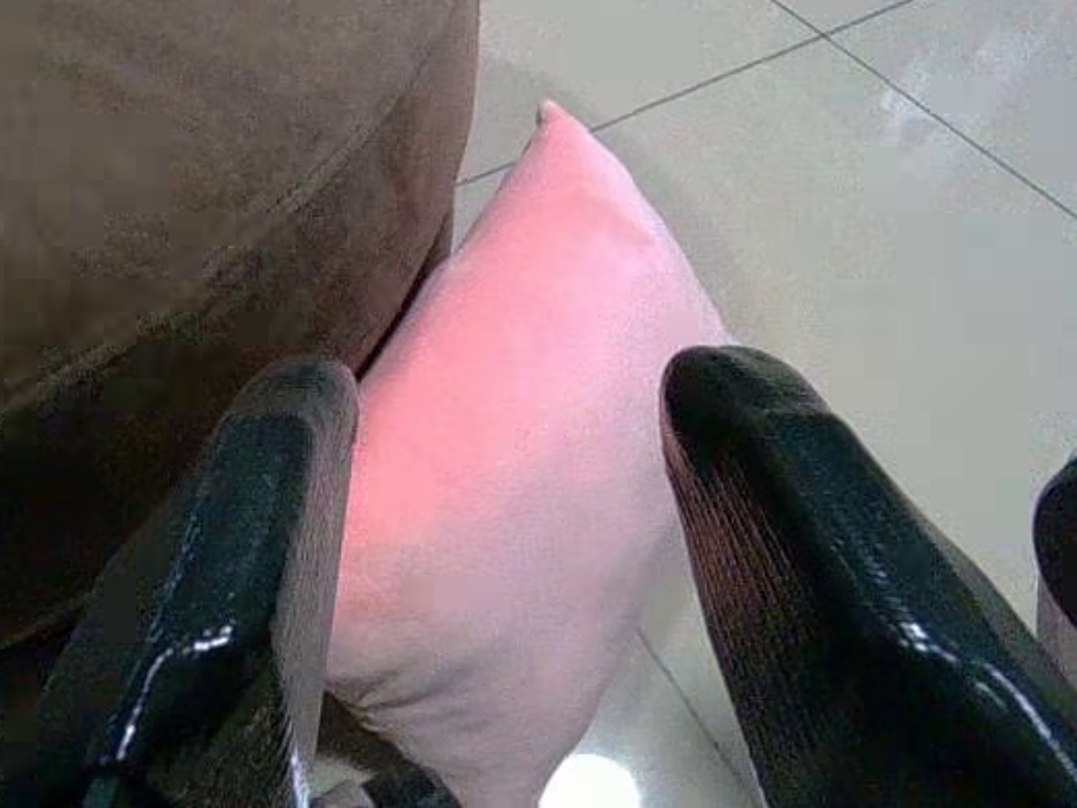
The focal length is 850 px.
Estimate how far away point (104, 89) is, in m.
0.301
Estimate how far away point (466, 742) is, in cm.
44.3
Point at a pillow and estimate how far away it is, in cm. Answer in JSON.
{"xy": [509, 513], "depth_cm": 43.1}
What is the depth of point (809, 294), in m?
0.712
